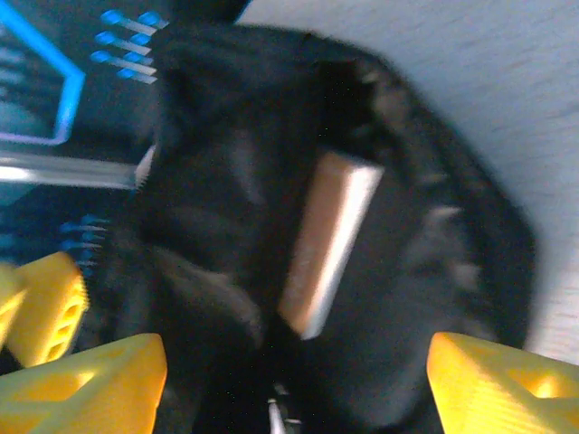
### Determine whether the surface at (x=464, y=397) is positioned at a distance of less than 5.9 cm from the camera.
No.

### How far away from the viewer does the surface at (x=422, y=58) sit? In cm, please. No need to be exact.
24 cm, roughly.

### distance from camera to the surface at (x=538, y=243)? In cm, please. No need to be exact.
Maybe 18 cm.

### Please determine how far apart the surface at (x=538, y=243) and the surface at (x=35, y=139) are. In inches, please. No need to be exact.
approx 30 in

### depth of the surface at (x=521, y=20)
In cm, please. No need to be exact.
Roughly 19 cm from the viewpoint.

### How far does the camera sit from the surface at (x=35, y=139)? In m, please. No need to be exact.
0.63 m or so.

